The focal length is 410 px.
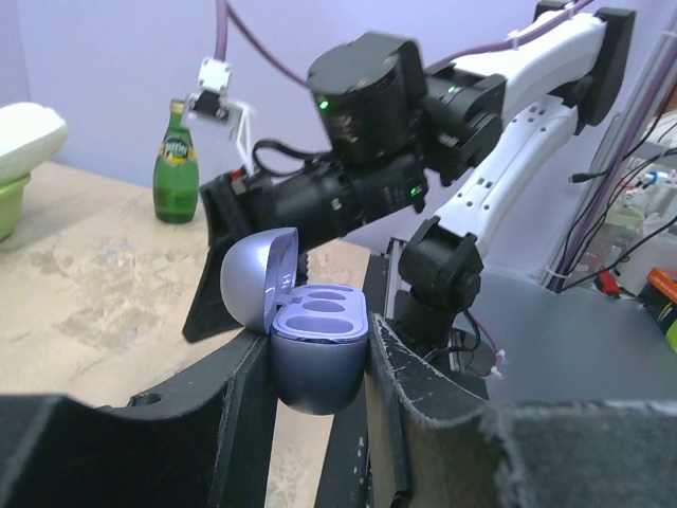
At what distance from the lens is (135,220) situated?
644 mm

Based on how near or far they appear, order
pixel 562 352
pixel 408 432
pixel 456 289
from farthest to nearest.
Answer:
pixel 562 352
pixel 456 289
pixel 408 432

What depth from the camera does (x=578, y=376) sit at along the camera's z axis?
53.0cm

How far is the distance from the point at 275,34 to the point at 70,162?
49.6 cm

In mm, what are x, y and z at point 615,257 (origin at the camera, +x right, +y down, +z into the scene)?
(522, 1, 790)

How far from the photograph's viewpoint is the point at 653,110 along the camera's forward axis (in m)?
0.604

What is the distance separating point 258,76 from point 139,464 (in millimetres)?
735

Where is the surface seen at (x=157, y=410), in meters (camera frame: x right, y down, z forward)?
(-0.030, 0.024, 0.065)

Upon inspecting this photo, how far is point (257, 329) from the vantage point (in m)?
0.114

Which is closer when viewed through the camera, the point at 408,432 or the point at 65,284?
the point at 408,432

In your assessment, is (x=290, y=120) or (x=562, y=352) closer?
(x=562, y=352)

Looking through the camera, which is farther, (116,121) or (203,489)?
(116,121)

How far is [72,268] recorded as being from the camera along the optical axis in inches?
19.86

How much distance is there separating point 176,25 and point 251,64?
139 mm

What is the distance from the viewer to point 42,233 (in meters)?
0.556

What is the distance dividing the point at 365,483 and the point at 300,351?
29.2 centimetres

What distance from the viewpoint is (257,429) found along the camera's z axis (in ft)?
0.352

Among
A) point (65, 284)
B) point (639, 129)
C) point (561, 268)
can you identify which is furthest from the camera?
point (561, 268)

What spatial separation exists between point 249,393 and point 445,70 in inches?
12.75

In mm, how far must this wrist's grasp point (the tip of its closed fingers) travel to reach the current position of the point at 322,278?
469

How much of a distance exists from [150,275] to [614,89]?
0.595 metres

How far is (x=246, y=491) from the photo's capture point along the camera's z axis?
0.314ft

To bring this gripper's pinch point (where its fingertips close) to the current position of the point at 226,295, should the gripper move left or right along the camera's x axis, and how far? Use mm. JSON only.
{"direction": "left", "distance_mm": 24}

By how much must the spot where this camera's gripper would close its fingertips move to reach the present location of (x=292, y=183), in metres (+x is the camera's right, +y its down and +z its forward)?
(-0.029, -0.076, 0.141)

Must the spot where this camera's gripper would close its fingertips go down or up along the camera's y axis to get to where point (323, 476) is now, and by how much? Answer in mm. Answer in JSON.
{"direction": "down", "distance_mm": 158}

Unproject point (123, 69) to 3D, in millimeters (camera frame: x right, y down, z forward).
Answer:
(-394, -334, 724)

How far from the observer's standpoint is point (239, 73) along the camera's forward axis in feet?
2.283
